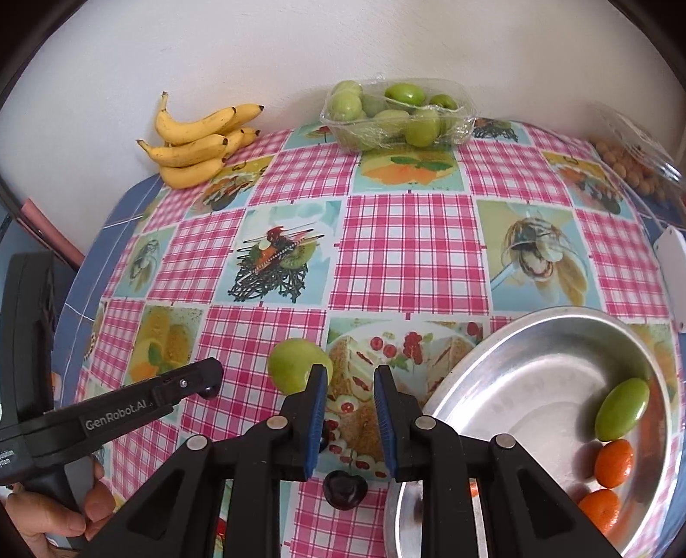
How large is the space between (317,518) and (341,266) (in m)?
0.200

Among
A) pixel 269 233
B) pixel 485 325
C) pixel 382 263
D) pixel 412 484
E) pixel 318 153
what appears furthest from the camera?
pixel 318 153

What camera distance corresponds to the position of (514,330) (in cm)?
13.3

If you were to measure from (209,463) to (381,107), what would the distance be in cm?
34.0

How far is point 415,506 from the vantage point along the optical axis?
0.109m

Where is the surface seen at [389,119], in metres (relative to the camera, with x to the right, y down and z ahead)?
(0.049, -0.176, 0.251)

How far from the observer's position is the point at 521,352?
0.141m

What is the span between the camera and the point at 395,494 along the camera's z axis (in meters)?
0.104

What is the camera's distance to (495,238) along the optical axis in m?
0.205

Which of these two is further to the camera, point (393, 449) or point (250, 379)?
point (250, 379)

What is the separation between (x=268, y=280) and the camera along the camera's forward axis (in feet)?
0.781

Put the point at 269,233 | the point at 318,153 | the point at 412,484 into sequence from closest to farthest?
the point at 412,484, the point at 269,233, the point at 318,153

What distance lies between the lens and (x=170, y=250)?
1.015 feet

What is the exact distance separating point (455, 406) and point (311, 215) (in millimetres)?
216

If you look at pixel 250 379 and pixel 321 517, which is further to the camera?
pixel 250 379

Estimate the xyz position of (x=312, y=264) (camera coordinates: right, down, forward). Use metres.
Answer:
(-0.027, -0.013, 0.235)

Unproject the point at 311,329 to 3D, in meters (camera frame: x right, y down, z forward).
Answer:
(-0.024, 0.039, 0.202)

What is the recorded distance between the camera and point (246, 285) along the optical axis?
241 mm

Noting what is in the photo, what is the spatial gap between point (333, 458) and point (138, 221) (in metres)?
0.527

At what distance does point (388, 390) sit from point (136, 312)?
1.114 ft

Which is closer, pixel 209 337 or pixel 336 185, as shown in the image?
pixel 209 337

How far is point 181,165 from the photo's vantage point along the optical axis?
0.366 metres

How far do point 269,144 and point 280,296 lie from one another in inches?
11.71
